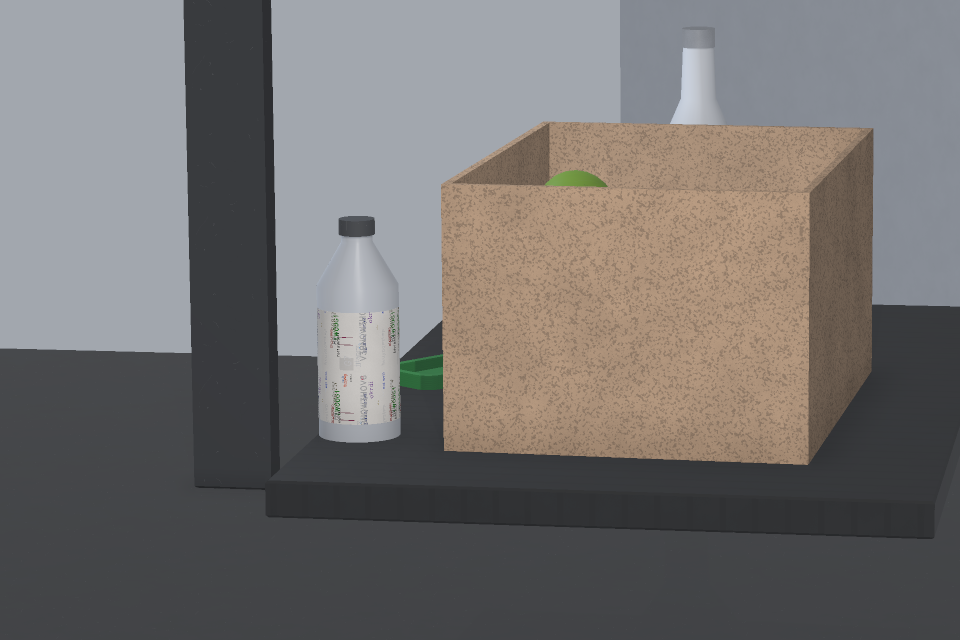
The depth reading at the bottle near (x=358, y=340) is 3.25 m.
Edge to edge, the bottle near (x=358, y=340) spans 0.07 m.
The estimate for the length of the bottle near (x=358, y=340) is 0.19 m.
